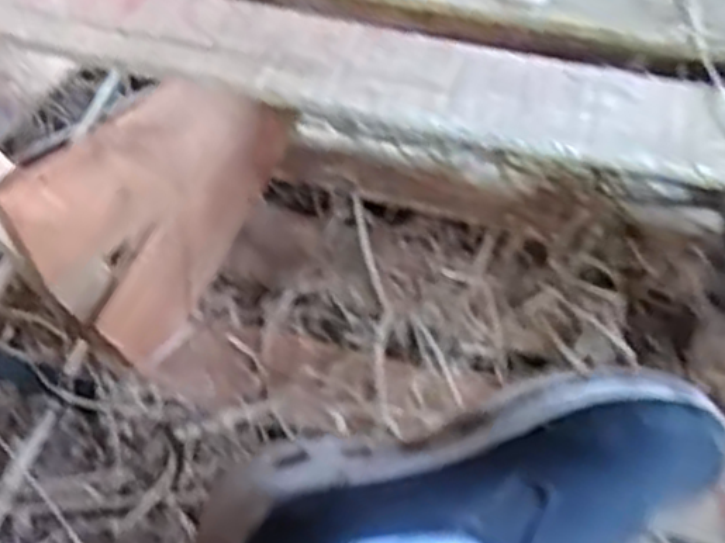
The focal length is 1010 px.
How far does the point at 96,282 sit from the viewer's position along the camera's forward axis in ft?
2.38

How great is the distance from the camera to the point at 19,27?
547 millimetres

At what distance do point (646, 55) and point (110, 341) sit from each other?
0.41 meters

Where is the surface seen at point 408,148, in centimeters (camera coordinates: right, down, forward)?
(4.3, -11.5, 94.0)

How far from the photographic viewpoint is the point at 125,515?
70.9 centimetres

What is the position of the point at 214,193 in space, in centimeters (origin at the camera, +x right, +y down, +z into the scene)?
(-12.6, -6.6, 84.8)

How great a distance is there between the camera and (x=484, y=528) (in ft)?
1.50

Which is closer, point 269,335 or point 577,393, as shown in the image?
point 577,393

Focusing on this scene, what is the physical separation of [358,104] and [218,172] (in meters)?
0.33

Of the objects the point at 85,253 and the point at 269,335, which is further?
the point at 269,335

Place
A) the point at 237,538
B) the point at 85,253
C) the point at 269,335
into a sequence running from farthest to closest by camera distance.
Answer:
the point at 269,335
the point at 85,253
the point at 237,538

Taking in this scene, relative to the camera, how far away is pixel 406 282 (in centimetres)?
82.4

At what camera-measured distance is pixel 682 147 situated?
502 millimetres

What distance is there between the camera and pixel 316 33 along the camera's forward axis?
564 mm

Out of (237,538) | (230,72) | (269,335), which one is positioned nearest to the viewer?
(237,538)

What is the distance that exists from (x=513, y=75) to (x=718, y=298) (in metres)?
0.40

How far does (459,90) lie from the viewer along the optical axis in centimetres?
54.9

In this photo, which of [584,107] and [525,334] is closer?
[584,107]

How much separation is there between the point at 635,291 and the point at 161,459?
15.23 inches

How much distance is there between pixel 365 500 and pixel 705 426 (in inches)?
7.01

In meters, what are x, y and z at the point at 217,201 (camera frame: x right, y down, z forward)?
(-0.124, -0.059, 0.849)

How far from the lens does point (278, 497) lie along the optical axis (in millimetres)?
474

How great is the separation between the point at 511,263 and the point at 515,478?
39.2 centimetres
